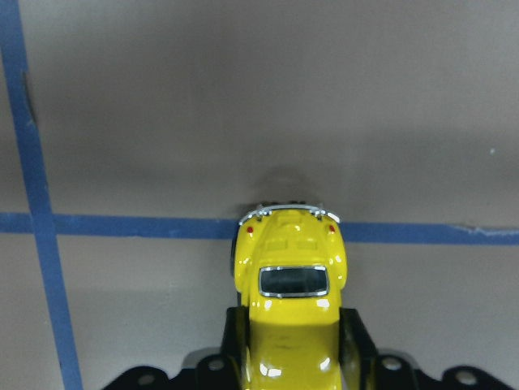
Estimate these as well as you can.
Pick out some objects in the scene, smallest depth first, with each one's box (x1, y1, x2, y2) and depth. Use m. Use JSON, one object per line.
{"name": "blue tape", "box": [0, 0, 83, 390], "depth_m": 0.146}
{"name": "blue tape", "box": [0, 213, 519, 245], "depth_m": 0.170}

